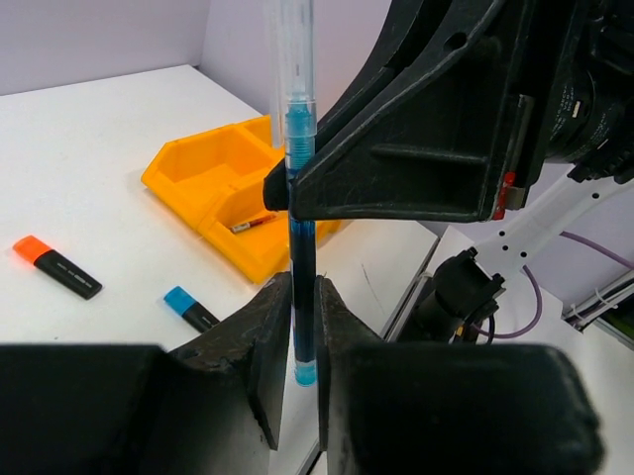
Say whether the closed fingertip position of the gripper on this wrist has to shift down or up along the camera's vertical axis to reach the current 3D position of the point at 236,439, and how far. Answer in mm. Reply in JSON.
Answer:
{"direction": "down", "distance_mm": 17}

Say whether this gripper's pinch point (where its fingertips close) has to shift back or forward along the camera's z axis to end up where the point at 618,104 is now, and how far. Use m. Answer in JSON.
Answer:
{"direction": "forward", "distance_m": 0.051}

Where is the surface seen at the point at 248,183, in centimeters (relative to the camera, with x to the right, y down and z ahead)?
(-9.9, -8.2, 55.8)

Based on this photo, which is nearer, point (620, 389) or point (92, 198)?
point (92, 198)

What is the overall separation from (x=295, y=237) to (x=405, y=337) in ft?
1.538

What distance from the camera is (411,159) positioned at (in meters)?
0.140

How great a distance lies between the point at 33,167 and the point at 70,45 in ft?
0.859

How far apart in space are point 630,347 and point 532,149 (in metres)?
0.857

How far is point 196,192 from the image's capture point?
616 millimetres

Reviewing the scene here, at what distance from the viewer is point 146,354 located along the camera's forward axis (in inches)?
1.45

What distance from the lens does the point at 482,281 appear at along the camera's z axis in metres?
0.494

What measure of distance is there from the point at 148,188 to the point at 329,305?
0.555 meters

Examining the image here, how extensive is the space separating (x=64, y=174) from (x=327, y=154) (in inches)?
22.09

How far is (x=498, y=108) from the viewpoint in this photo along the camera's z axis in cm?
13.8

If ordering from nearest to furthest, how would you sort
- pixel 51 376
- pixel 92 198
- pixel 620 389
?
pixel 51 376 < pixel 92 198 < pixel 620 389

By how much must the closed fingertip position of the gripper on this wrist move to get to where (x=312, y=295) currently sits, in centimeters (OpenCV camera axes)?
(0.4, 0.4, -0.2)

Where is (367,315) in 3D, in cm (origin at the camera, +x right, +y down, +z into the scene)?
(7.4, 11.0, 57.7)

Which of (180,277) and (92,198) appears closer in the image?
(180,277)

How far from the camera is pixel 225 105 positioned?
84.1cm

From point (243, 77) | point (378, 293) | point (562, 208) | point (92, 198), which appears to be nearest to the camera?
point (562, 208)

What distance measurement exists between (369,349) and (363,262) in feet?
2.051

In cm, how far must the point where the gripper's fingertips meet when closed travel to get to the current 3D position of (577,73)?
15.8

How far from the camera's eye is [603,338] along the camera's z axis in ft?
2.470

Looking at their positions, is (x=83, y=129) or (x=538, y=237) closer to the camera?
(x=538, y=237)

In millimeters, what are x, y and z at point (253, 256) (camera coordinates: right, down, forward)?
(-84, 21, 512)

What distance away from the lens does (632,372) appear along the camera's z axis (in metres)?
0.712

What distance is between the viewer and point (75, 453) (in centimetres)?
2.9
